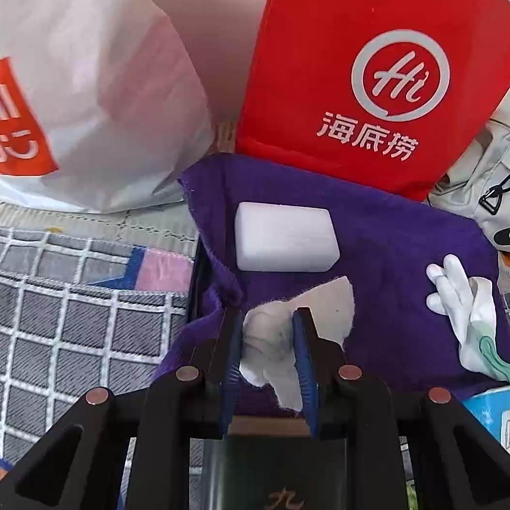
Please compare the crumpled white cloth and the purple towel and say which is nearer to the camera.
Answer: crumpled white cloth
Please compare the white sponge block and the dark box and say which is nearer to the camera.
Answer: dark box
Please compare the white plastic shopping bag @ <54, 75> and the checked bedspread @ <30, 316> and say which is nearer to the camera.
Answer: white plastic shopping bag
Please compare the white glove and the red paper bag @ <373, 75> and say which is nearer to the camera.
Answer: red paper bag
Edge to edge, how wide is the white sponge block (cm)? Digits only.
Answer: 5.5
